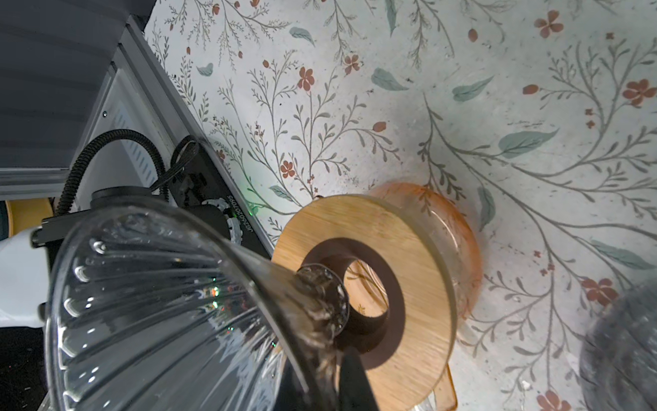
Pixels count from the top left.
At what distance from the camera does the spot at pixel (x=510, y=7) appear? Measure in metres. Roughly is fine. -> 0.20 metres
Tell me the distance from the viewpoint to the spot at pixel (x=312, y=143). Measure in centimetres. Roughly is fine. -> 29 centimetres
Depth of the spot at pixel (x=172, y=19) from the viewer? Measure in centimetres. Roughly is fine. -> 38 centimetres
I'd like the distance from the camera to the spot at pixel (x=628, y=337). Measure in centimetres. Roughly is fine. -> 16 centimetres
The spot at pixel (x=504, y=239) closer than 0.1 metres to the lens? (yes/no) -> no
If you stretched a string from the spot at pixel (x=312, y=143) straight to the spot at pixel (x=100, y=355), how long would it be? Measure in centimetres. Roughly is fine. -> 21 centimetres
